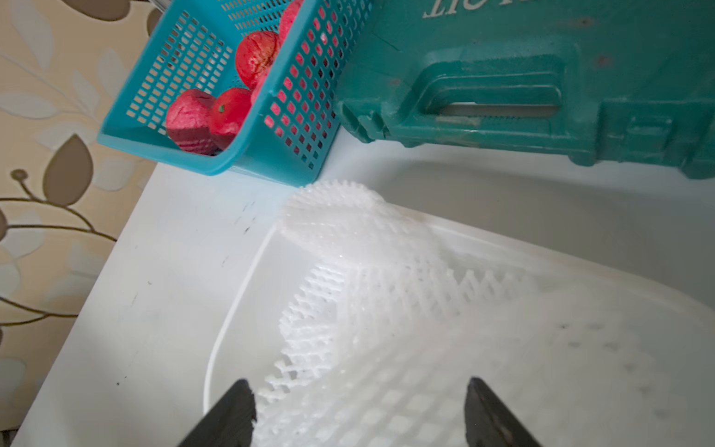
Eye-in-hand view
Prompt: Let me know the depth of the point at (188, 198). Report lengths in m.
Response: Looks like 0.432 m.

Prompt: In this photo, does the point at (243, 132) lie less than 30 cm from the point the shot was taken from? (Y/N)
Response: Y

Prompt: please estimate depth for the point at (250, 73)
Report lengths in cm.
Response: Looks like 35.2 cm.

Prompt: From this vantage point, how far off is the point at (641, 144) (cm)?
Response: I'd say 15.0 cm.

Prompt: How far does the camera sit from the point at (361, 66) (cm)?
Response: About 24.6 cm.

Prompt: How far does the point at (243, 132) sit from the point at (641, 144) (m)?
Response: 0.222 m or so.

